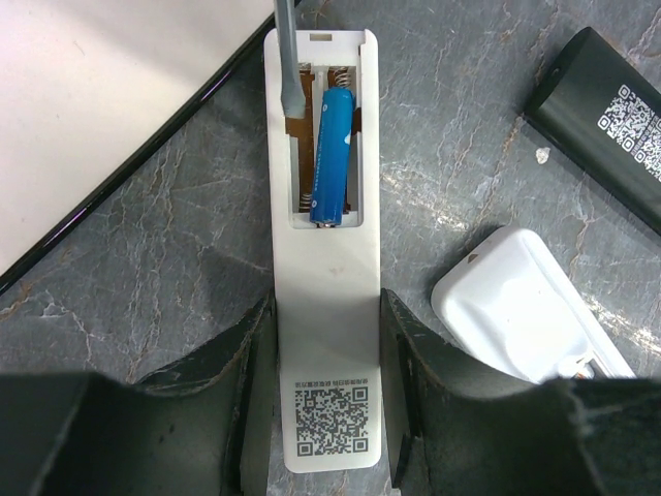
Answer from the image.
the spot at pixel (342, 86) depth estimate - 13.0 centimetres.
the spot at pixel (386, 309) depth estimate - 12.5 centimetres.
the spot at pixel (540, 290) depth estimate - 14.8 centimetres.
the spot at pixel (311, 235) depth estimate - 12.9 centimetres.
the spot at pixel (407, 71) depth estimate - 15.1 centimetres.
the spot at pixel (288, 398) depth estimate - 13.6 centimetres.
